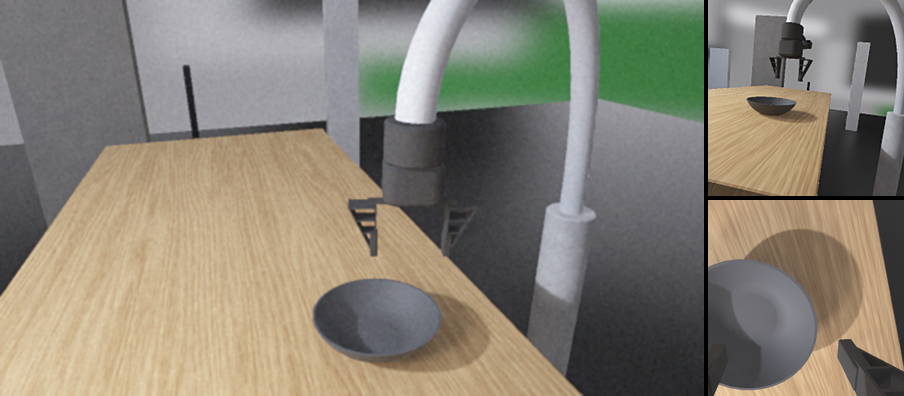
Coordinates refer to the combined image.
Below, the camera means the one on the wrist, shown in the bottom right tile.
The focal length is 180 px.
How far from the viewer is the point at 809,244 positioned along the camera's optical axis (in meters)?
0.221

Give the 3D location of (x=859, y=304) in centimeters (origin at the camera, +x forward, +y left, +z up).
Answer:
(25.3, -7.1, -0.9)

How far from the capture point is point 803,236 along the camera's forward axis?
21.7cm

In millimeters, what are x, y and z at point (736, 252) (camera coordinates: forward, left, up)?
(211, 85, 55)

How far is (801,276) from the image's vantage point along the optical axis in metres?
0.231

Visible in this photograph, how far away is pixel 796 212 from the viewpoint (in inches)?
8.21

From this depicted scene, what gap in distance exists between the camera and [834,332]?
26.0cm

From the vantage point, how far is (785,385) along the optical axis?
27.6 cm

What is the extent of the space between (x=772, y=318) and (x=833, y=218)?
0.477 feet

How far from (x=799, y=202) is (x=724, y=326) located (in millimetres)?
181

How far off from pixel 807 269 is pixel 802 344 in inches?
3.75

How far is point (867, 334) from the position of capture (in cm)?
26.8

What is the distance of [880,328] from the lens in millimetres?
268
